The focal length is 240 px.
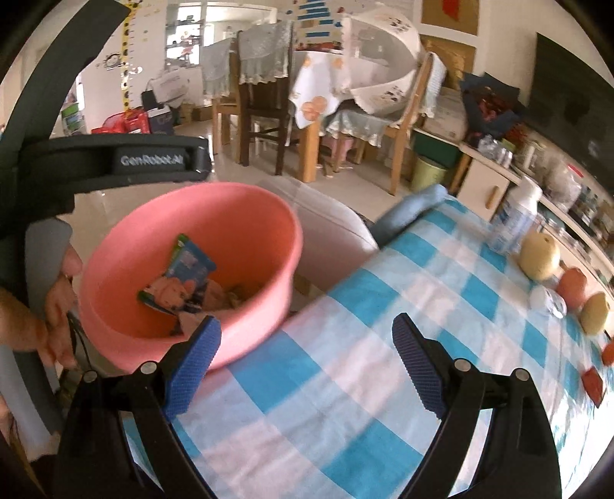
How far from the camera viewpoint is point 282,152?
1.28 metres

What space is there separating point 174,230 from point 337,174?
1375 mm

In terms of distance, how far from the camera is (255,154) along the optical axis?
1.68m

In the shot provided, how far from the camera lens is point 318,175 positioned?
144.3 centimetres

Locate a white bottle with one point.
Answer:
(514,223)

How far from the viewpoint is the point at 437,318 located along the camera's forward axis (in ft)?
0.68

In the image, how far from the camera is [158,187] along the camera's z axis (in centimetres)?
131.1

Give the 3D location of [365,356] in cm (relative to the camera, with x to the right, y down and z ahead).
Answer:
(4.6, 8.3, 17.5)

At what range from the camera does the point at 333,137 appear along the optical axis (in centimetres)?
133.4

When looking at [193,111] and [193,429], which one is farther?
[193,111]

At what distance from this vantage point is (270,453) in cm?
11.3

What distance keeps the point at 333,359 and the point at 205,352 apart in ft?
0.37

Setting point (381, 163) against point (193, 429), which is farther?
point (381, 163)

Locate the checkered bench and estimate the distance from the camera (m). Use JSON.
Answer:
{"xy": [384, 307], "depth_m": 0.212}

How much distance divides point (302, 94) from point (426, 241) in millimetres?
1021

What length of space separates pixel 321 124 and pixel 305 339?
1.34 m

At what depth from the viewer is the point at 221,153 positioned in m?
1.70

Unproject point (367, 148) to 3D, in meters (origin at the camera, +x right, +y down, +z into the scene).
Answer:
(0.454, -0.822, 1.677)

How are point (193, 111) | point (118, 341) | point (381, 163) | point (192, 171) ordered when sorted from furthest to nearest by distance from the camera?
point (193, 111)
point (381, 163)
point (118, 341)
point (192, 171)
